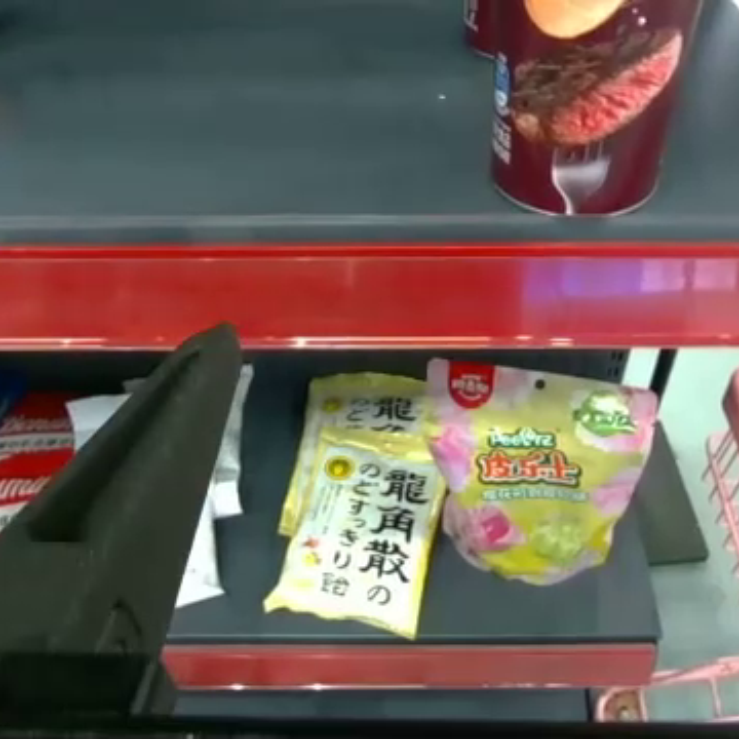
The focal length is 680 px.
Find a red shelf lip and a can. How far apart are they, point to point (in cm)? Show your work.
Red shelf lip: pixel (553, 294), depth ~ 25.6 cm
Can: pixel (590, 52), depth ~ 21.0 cm
Offset in the image plane ~ 7.1 cm
Depth offset = 25.6 - 21.0 = 4.6 cm
Distance = sqrt(offset in the image plane**2 + depth offset**2) = sqrt(7.1**2 + 4.6**2) = 8.5 cm
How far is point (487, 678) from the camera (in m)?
0.575
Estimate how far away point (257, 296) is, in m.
0.254
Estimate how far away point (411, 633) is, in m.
0.559
